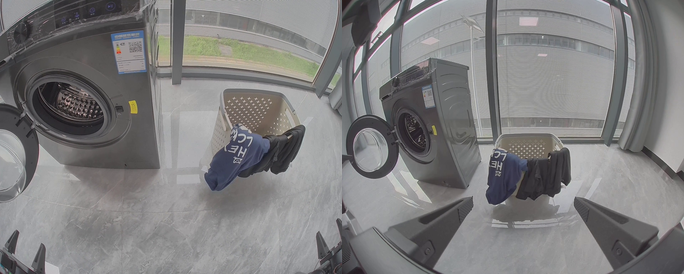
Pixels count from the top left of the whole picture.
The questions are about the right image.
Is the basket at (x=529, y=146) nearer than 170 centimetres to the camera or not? Yes
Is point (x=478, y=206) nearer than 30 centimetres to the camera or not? No
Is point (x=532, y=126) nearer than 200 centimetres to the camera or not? Yes
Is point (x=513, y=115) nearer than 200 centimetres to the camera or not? Yes
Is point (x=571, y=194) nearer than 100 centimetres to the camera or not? Yes
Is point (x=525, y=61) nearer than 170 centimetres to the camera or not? Yes
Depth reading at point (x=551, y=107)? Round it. 121 centimetres
